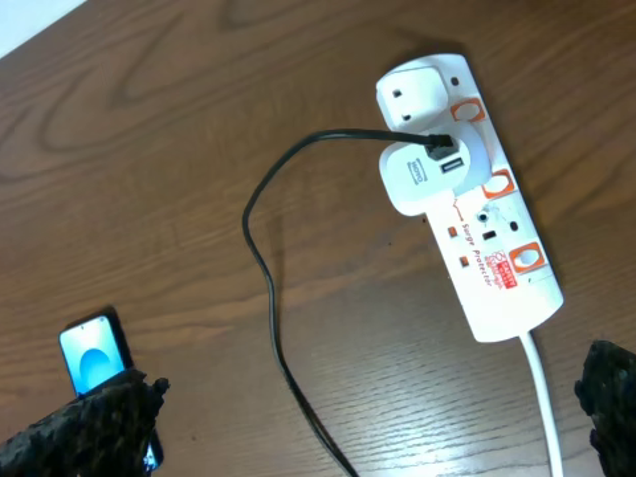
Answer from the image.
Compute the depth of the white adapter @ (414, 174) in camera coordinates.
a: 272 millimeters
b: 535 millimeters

a: 272 millimeters

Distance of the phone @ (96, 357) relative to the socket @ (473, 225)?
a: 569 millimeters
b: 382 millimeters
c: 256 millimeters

b: 382 millimeters

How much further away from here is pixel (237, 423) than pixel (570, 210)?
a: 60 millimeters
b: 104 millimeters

b: 104 millimeters

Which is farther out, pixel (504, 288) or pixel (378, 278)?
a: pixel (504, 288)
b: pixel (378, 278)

b: pixel (378, 278)

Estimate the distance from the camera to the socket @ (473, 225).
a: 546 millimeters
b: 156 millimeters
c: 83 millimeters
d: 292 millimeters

d: 292 millimeters

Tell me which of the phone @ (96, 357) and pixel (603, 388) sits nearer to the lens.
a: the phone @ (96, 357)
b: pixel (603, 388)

b: pixel (603, 388)

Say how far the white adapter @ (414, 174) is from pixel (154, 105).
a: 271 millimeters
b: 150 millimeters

a: 271 millimeters

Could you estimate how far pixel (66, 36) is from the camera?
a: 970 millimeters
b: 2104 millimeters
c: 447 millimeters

c: 447 millimeters

